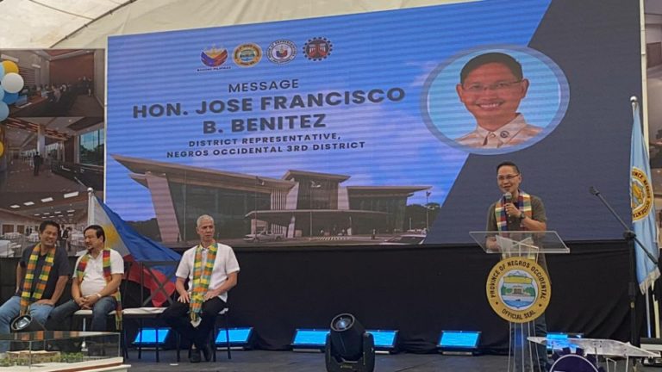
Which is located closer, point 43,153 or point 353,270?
point 353,270

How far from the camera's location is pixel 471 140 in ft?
20.4

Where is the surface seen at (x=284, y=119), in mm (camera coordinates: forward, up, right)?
(6746, 579, -399)

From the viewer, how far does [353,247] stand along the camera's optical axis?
20.4 feet

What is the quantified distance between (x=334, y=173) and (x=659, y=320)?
8.95ft

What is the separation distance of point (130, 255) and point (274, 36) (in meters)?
2.27

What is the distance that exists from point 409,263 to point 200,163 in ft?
6.96

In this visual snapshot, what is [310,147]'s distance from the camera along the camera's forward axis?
6621 mm

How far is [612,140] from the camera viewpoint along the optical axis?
5832 millimetres

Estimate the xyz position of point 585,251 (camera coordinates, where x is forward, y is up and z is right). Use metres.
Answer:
(5.64, -0.47, 1.84)

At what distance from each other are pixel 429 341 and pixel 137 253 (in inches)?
101

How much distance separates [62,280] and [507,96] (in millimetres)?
3620

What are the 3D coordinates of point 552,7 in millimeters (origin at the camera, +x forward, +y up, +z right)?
(6109, 1403, 1734)

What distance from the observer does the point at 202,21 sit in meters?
7.57

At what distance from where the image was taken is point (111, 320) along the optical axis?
18.3 feet

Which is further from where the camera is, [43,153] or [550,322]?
[43,153]

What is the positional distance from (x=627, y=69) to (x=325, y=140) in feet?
7.99

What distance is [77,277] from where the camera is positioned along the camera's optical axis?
18.1ft

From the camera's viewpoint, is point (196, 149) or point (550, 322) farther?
point (196, 149)

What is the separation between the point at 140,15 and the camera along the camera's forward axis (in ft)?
26.0

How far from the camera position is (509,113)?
613cm
